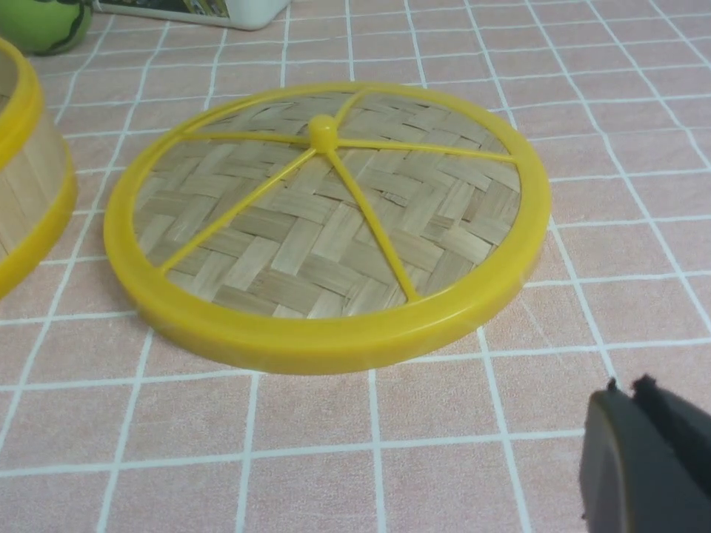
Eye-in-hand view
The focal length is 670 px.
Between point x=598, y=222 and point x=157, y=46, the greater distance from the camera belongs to point x=157, y=46.
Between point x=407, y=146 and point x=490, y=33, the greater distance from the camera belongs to point x=490, y=33.
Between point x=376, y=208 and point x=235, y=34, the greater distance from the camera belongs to point x=235, y=34.
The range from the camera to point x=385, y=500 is 0.23 m.
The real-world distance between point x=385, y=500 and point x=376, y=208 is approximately 0.13 m.
